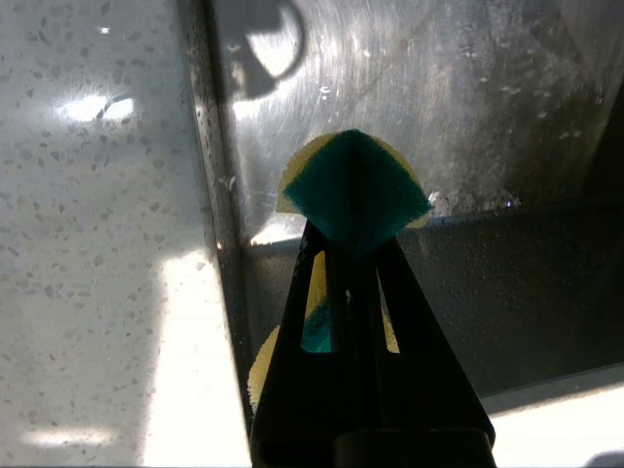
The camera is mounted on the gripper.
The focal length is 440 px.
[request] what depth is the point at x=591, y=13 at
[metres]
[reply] Approx. 0.395 m.
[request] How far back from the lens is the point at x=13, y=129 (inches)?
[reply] Approx. 5.2 in.
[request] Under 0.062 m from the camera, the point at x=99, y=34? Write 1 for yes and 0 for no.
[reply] 0
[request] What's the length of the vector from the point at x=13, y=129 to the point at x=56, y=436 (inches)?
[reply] Approx. 5.5 in.
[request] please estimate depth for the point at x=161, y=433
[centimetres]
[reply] Approx. 20.9 cm.
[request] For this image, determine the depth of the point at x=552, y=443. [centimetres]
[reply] Approx. 30.6 cm.
